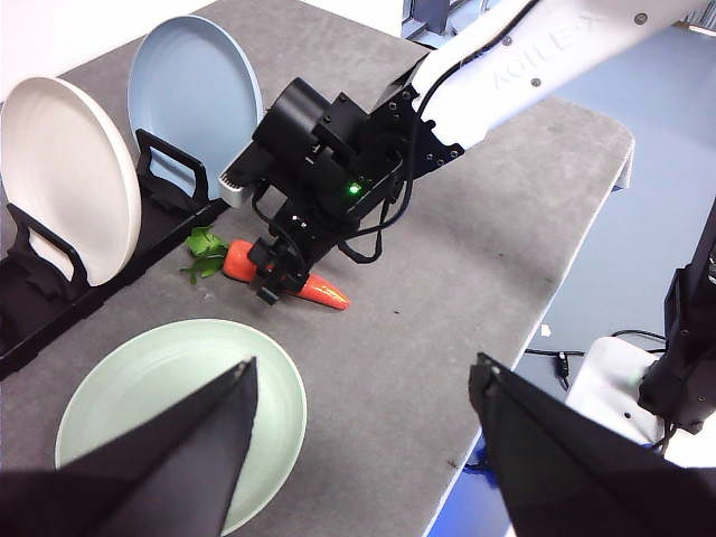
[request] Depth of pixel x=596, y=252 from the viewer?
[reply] About 1.642 meters
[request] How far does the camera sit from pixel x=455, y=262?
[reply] About 0.589 meters
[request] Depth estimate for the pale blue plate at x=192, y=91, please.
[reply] About 0.580 meters
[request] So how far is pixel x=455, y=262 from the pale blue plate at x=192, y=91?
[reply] About 0.358 meters
